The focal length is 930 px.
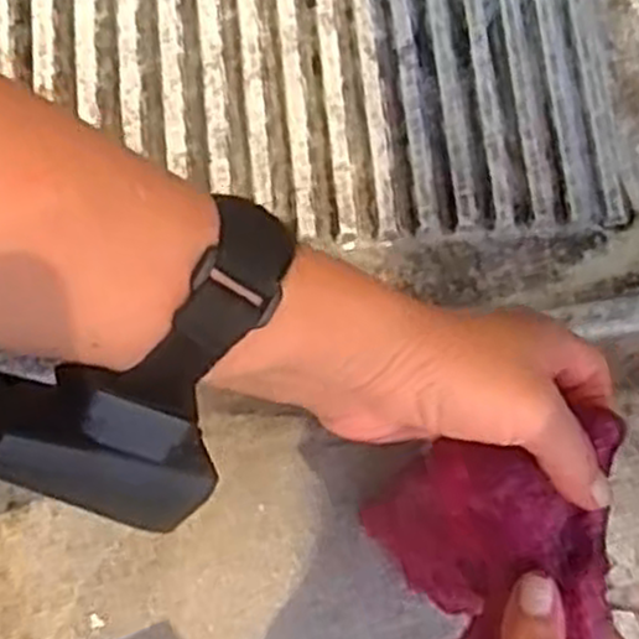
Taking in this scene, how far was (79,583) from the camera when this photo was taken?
53.4 centimetres

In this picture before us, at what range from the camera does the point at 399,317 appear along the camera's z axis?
299mm

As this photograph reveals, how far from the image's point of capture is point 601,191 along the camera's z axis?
1.474ft

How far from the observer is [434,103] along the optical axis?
1.451 ft

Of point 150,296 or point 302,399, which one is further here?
point 302,399

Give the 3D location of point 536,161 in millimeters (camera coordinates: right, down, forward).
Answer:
(106, -77, 445)

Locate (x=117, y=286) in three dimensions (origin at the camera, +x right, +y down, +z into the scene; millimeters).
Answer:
(-54, -9, 253)

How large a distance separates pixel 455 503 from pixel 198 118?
20.4 cm

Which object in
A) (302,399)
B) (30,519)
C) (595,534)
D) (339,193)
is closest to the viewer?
(302,399)

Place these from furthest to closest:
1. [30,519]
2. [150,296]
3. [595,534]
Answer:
[30,519], [595,534], [150,296]

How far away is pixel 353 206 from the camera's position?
0.429 metres

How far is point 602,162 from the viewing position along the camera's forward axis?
1.481 feet

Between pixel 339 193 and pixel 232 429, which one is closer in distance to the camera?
pixel 339 193

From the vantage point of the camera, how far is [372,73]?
441mm

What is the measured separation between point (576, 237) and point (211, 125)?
0.598 feet

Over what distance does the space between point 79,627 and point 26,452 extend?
0.996ft

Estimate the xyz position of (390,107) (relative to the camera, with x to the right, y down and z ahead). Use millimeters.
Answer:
(34, -102, 440)

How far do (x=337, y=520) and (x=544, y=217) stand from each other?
0.216m

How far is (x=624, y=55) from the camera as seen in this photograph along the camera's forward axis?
465 millimetres

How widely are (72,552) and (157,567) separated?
47 mm

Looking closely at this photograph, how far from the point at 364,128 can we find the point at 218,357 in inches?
7.67

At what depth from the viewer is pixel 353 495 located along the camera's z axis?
543 millimetres
